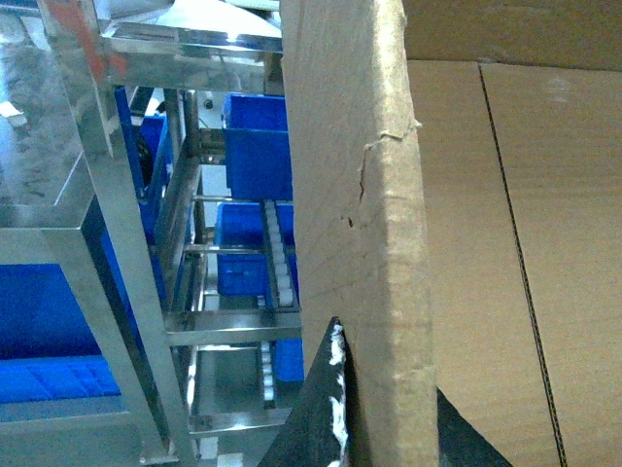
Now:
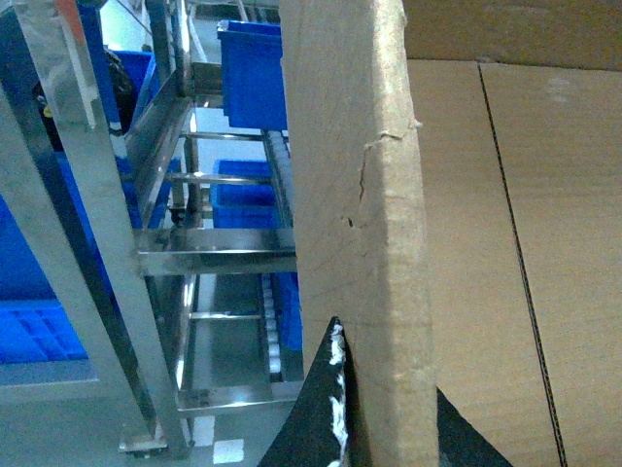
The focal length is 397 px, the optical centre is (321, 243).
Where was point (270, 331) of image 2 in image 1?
[265, 363]
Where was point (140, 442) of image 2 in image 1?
[156, 457]
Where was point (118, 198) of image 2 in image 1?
[154, 302]
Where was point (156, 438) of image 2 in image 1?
[170, 453]
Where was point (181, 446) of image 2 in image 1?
[190, 458]
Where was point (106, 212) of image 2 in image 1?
[146, 310]
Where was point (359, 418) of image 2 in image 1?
on the gripper
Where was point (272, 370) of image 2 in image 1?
[266, 398]
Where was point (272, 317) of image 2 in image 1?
[267, 350]
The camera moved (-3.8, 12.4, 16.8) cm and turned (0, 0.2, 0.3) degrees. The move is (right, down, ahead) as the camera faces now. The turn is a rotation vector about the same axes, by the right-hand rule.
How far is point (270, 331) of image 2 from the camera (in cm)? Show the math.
In image 1: (265, 363)
Lens distortion: small
Corrected for the turn = (265, 363) rotated by (0, -0.2, -0.3) degrees = (264, 363)
Shift in y = 363 − 331 = 32 px
Pixels from centre = 363 − 243 = 120 px
Depth = (focal length × move down − pixels from centre × move ahead) ÷ shift = (397 × 12.4 − 120 × 16.8) ÷ 32 = (4922.8 − 2016) ÷ 32 = 2906.8 ÷ 32 = 90.8 cm
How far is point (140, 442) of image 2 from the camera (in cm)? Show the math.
In image 1: (156, 457)
Lens distortion: small
Corrected for the turn = (156, 457) rotated by (0, -0.2, -0.3) degrees = (155, 458)
Shift in y = 458 − 442 = 16 px
Pixels from centre = 458 − 243 = 215 px
Depth = (focal length × move down − pixels from centre × move ahead) ÷ shift = (397 × 12.4 − 215 × 16.8) ÷ 16 = (4922.8 − 3612) ÷ 16 = 1310.8 ÷ 16 = 81.9 cm
